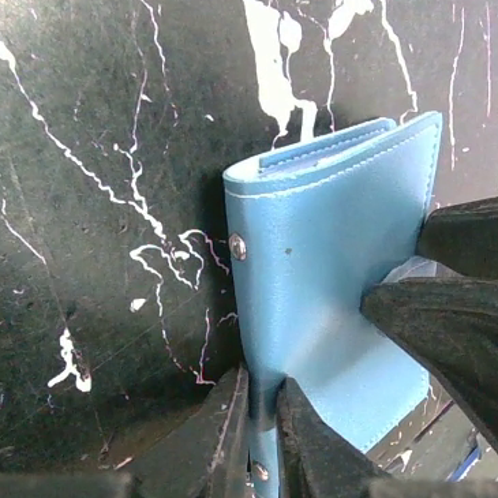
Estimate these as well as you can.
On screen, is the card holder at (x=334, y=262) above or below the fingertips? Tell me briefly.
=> In the image, the card holder at (x=334, y=262) is above the fingertips.
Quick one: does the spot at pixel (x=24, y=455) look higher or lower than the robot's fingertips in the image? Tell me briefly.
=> The spot at pixel (x=24, y=455) is lower in the image.
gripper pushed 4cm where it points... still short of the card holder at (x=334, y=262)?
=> Nope.
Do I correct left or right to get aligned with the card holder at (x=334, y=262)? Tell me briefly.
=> right
